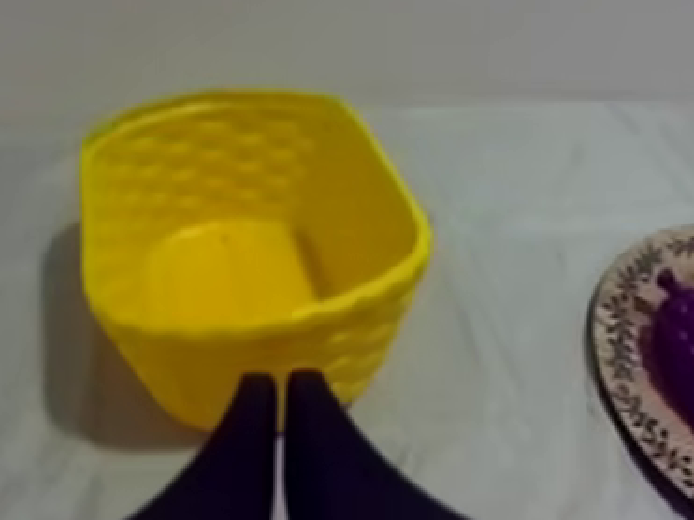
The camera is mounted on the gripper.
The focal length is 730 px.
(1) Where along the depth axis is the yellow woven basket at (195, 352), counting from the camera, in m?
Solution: 0.346 m
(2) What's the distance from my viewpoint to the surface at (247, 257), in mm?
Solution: 547 mm
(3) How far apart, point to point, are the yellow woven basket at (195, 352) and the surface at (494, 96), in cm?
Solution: 51.7 cm
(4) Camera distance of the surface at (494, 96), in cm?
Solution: 75.2 cm
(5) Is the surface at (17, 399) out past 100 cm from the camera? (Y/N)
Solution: N
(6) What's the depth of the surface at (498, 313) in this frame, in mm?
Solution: 516 mm
